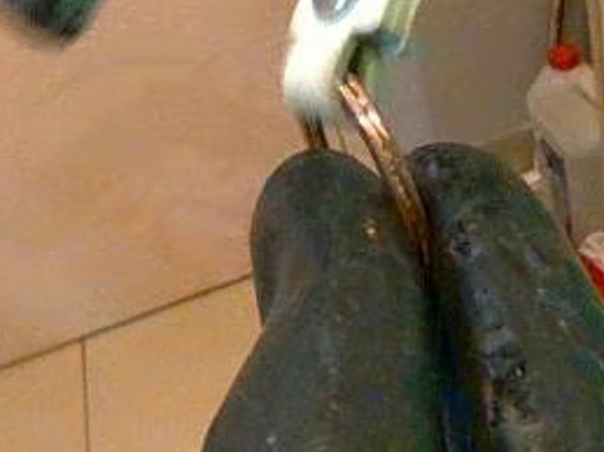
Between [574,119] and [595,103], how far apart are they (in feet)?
0.104

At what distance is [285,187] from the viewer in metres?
0.091

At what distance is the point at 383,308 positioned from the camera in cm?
7.0

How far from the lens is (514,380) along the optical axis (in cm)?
6.5

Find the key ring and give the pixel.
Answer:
[360,110]

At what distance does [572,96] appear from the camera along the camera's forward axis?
1101mm

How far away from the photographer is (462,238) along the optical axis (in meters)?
0.079

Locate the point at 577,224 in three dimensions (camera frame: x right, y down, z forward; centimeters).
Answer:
(34.2, -0.2, 115.9)

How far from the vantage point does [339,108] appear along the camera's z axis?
0.091 metres

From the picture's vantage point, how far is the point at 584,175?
1106mm

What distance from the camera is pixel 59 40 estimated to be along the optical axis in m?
0.150

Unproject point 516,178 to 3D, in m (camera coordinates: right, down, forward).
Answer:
(0.021, -0.005, 0.090)

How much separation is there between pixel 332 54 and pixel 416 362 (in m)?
0.038
